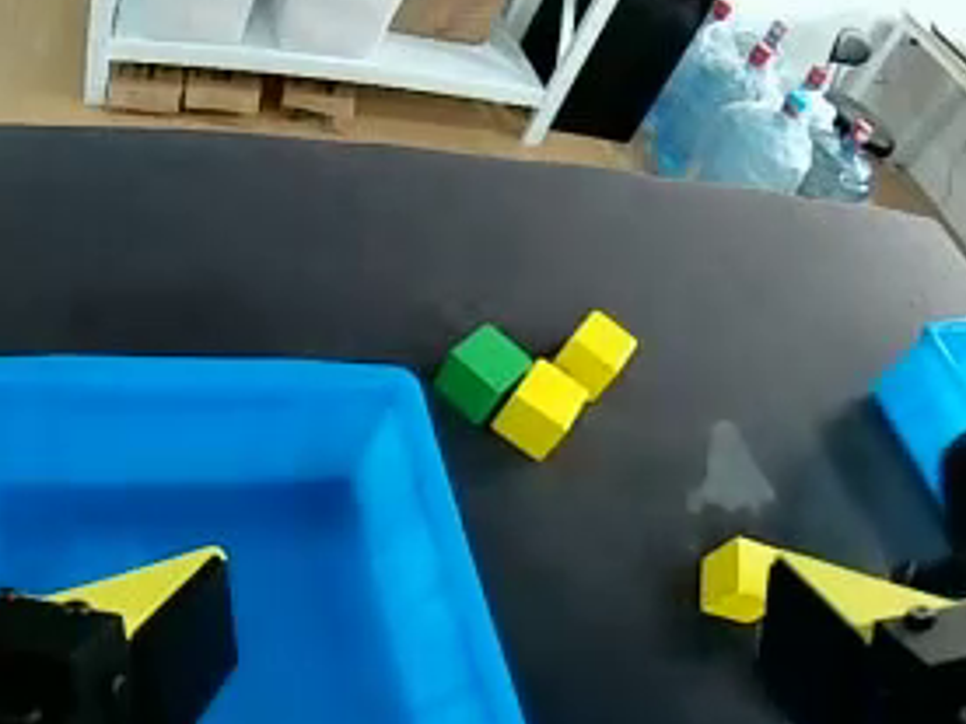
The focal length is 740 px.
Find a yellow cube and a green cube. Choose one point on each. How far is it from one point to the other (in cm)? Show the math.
Yellow cube: at (544, 403), depth ≈ 33.5 cm
Green cube: at (488, 365), depth ≈ 33.9 cm
Offset in the image plane ≈ 3.1 cm
Depth offset = 33.9 − 33.5 = 0.4 cm
Total distance = √(offset in the image plane² + depth offset²) = √(3.1² + 0.4²) = 3.1 cm
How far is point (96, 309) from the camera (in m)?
0.302
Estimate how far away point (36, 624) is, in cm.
6.5
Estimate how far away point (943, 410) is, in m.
0.446
